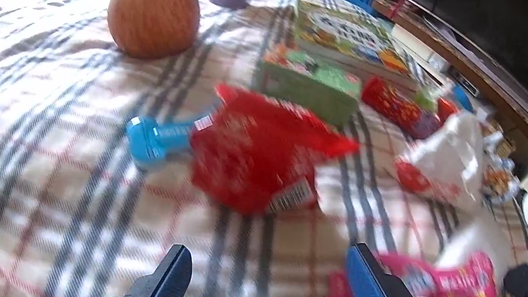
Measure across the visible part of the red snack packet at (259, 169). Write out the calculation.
True size ≈ 6.4 cm
Edge pixels: (237, 212), (294, 106)
Size in the image = √((294 − 237)² + (212 − 106)²) = 120 px
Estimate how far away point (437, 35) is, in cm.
104.0
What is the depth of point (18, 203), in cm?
12.0
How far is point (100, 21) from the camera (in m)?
0.263
